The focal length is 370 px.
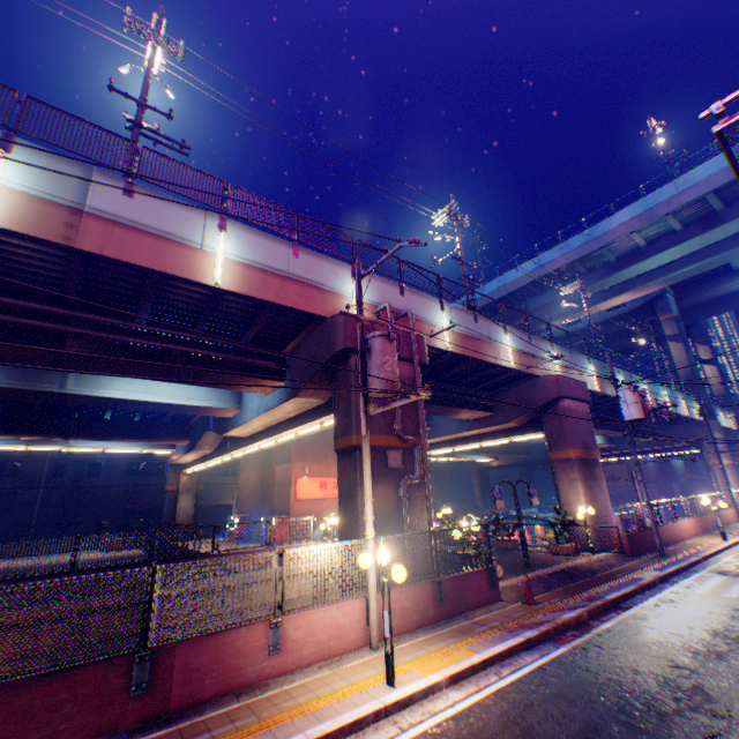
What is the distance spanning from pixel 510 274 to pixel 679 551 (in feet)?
104

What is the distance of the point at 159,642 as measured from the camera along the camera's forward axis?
6.03 m

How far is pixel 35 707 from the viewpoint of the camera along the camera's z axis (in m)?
5.19

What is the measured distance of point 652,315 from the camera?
4700 centimetres

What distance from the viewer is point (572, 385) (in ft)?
70.8

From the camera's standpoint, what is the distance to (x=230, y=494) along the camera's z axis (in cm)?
4847

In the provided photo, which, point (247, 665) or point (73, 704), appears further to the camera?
point (247, 665)

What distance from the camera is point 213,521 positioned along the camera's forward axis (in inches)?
1924

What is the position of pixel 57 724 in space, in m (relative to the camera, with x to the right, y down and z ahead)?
(-4.45, 5.06, 5.26)

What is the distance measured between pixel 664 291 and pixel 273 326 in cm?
5005

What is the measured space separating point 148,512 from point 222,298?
4468cm

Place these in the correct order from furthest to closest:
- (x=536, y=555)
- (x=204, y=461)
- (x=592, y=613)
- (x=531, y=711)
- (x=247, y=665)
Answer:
1. (x=204, y=461)
2. (x=536, y=555)
3. (x=592, y=613)
4. (x=247, y=665)
5. (x=531, y=711)

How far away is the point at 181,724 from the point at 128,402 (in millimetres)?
14476

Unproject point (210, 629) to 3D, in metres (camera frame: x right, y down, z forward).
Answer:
(-2.80, 4.59, 6.51)

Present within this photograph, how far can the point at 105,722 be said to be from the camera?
5555 mm

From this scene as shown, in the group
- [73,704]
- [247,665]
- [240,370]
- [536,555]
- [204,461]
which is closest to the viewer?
[73,704]

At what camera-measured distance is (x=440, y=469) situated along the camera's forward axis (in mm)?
72500

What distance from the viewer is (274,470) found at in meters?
30.7

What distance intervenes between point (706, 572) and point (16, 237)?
988 inches

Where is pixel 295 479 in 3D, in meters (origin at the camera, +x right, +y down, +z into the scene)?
(-5.65, 8.36, 28.02)

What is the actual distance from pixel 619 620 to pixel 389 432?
25.9ft

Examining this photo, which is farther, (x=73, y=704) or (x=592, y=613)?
(x=592, y=613)
